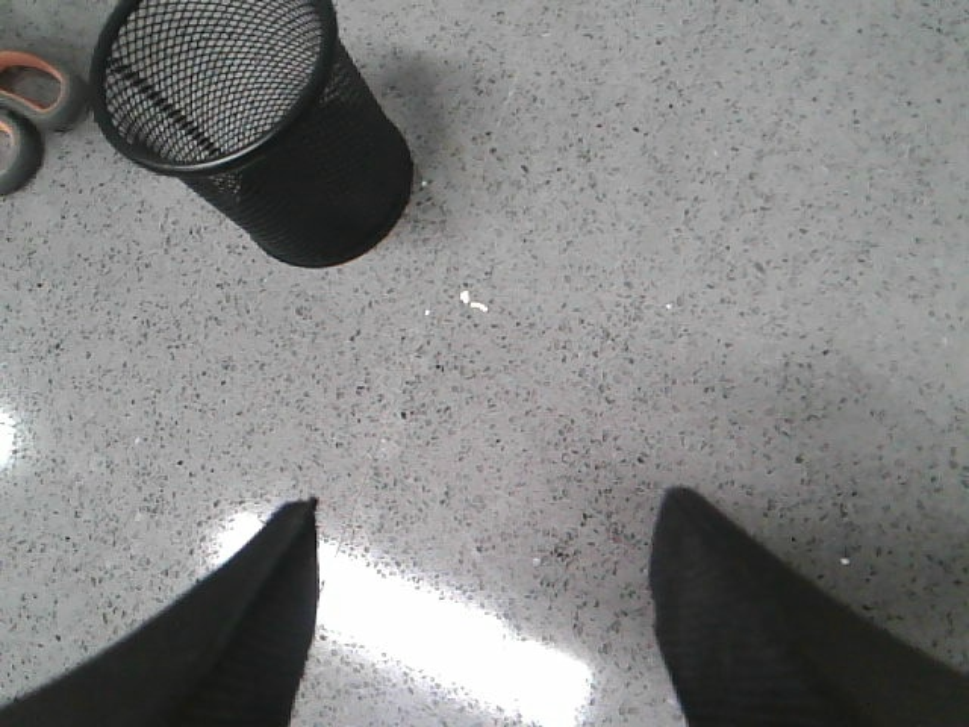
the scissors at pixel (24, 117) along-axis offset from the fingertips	31.0 centimeters
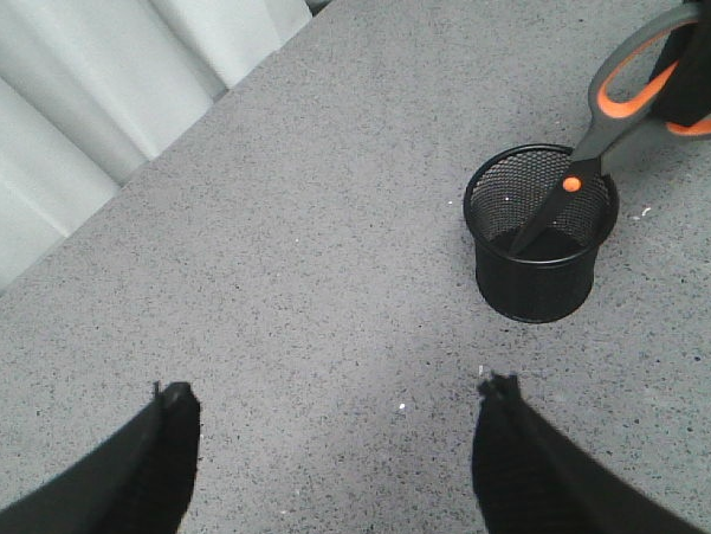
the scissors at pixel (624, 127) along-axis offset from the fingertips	21.7 centimeters
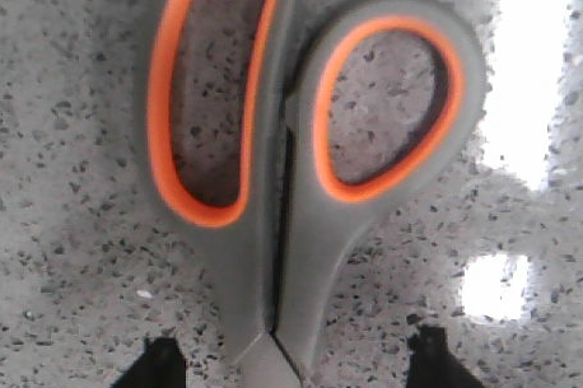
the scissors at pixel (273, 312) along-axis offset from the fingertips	4.3 centimeters
